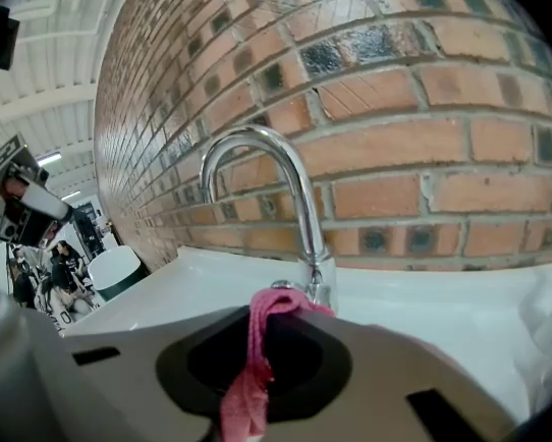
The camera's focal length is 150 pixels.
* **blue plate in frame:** No
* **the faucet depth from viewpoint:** 5.9 in
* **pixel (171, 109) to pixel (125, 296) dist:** 21.3 in
